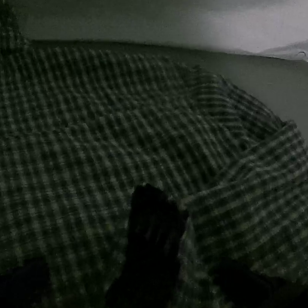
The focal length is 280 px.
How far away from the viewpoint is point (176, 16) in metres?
0.34

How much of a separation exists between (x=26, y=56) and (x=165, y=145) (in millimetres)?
175

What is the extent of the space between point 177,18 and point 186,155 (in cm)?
20.7

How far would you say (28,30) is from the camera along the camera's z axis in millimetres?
302

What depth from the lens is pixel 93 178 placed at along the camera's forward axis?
202 mm

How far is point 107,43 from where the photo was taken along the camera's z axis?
35.0 centimetres

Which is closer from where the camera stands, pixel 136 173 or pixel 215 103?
pixel 136 173

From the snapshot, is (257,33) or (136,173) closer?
(136,173)

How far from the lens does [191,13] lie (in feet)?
1.10

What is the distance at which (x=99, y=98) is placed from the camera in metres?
0.26

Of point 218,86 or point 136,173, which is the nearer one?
point 136,173

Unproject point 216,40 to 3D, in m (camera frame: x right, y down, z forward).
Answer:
(0.090, -0.164, 0.378)

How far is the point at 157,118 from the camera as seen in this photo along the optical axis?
0.26 meters

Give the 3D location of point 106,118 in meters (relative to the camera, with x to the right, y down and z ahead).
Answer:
(-0.041, -0.031, 0.244)

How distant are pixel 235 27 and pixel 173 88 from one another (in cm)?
15.5

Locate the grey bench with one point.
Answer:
(278,84)

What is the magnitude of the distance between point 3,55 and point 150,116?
17.2cm

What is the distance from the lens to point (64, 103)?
24.9 centimetres
